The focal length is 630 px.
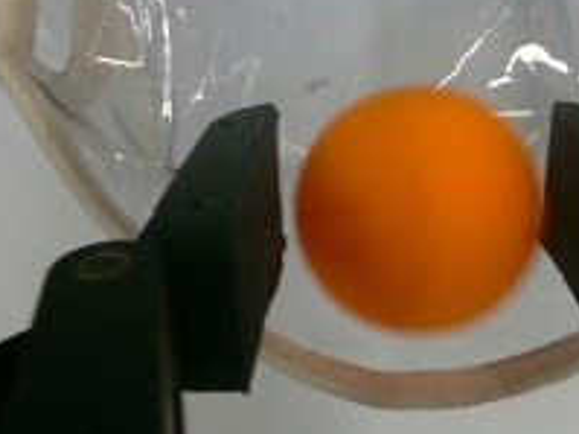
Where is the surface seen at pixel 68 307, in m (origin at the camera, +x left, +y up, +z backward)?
(0.023, -0.009, -0.071)

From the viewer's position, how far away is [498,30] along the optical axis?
29.3 centimetres

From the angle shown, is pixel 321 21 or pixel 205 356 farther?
pixel 321 21

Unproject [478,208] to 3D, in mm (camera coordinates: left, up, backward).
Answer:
(-25, 1, -82)

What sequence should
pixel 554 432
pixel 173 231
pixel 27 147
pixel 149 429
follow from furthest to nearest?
pixel 27 147 → pixel 554 432 → pixel 173 231 → pixel 149 429

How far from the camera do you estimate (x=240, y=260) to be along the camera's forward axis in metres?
0.080

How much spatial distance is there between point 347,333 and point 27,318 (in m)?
0.156

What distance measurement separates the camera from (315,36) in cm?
30.4

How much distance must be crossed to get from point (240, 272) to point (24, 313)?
27.9 cm

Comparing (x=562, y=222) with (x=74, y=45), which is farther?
(x=74, y=45)

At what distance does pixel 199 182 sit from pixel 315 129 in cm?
22.5

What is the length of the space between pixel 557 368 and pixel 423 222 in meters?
0.033

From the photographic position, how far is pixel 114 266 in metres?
0.077

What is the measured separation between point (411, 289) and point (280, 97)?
234mm

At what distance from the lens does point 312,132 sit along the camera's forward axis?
12.08 inches

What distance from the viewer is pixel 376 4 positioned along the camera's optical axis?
300mm

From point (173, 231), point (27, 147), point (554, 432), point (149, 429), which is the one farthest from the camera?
point (27, 147)

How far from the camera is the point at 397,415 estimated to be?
309 mm

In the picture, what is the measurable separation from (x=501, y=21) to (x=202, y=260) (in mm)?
262

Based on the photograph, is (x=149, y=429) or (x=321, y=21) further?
(x=321, y=21)

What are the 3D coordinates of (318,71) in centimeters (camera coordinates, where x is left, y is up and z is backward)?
(-1.5, 7.1, -30.5)

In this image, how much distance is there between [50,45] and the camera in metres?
0.321

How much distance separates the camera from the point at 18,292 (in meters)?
0.328
